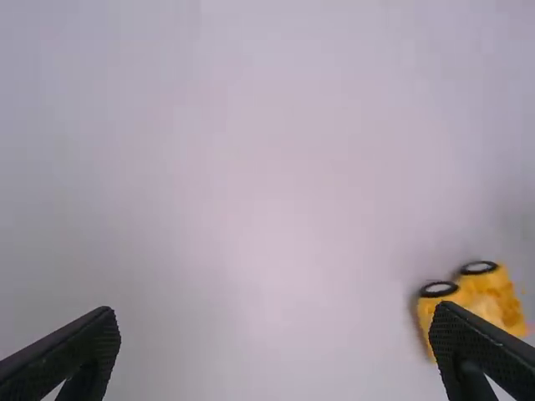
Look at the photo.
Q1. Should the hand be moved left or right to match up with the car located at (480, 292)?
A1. right

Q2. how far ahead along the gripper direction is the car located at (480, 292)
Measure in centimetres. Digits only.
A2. 12.7

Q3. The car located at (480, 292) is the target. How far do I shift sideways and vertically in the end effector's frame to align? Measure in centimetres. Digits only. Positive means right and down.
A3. (16.1, 10.2)

